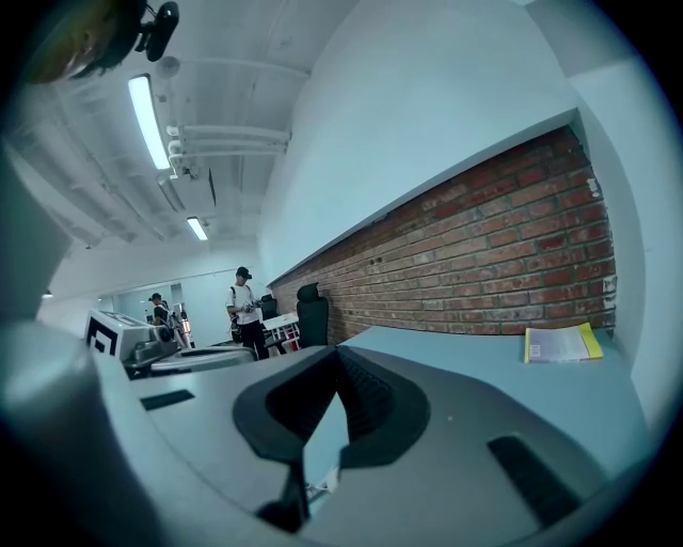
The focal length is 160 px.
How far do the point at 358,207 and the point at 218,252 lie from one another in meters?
4.778

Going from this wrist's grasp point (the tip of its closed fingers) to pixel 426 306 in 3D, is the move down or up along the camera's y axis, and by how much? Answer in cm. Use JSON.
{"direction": "down", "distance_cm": 14.0}

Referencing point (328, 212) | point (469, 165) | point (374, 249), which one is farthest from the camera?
point (328, 212)

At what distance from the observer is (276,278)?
298.8cm

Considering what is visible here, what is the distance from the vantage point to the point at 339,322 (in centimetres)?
152.1

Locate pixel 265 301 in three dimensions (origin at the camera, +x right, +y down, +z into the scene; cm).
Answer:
(-197.2, 86.9, 394.9)

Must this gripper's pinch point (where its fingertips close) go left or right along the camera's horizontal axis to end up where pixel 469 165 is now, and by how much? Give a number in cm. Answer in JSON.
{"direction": "right", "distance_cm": 46.6}

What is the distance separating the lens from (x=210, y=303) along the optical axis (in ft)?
12.045

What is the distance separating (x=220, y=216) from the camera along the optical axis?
10.506ft

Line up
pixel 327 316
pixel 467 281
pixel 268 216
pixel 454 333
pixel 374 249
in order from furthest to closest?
1. pixel 268 216
2. pixel 327 316
3. pixel 374 249
4. pixel 454 333
5. pixel 467 281

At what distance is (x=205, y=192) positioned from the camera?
6.068 ft

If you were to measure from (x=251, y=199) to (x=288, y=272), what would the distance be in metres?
1.847

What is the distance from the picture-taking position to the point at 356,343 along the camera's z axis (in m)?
0.896

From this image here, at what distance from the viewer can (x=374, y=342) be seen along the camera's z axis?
0.850 m

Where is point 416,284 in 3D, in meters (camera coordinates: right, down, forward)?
(0.399, 0.084, 0.795)

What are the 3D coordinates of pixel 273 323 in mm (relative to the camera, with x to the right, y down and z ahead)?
(-907, 741, 2037)

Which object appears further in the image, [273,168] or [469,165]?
[273,168]

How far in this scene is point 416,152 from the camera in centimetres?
52.4

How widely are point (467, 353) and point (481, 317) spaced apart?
6.81 inches

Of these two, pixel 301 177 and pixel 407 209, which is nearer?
pixel 407 209

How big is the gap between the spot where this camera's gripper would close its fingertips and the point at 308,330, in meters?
1.537

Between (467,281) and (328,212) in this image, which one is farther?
(328,212)

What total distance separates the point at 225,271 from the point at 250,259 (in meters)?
0.797

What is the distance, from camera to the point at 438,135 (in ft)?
1.429

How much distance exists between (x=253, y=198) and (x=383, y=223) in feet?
10.273

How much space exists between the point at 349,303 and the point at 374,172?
38.89 inches

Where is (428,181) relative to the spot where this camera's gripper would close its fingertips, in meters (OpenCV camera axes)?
(0.345, -0.390, 0.425)
